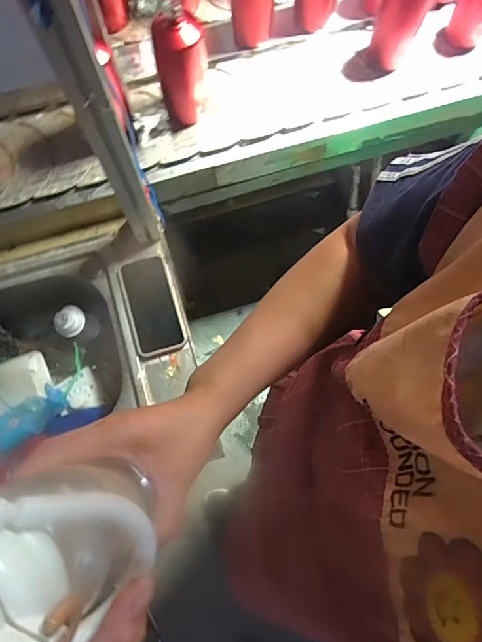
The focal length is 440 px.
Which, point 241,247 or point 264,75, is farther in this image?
point 241,247

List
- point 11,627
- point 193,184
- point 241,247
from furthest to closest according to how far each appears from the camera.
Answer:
point 241,247, point 193,184, point 11,627

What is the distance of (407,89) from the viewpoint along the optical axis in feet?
2.732

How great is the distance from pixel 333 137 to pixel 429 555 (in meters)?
0.744

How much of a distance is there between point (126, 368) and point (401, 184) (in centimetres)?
51.1

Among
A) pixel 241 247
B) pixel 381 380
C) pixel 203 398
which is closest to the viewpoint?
pixel 381 380

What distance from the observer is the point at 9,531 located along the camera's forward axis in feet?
0.575

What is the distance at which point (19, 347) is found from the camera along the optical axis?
2.781ft

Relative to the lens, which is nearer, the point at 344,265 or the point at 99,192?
the point at 344,265

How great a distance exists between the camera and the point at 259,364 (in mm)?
365

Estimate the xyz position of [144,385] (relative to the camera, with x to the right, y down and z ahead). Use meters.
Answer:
(-0.155, 0.103, 0.701)

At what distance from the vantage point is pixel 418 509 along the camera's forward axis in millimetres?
245

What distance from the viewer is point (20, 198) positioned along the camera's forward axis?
29.94 inches

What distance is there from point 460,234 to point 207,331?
1177mm

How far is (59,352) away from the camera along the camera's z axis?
840 mm

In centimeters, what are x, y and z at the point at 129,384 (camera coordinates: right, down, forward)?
(-18.1, 10.2, 70.9)

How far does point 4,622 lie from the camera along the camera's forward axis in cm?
15.7

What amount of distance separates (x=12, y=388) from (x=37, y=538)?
28.11 inches

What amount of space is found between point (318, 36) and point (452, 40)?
0.252 m

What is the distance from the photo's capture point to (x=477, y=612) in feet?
0.649

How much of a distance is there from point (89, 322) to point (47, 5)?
2.067ft

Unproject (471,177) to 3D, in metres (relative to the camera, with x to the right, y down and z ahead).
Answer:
(0.126, -0.079, 0.249)
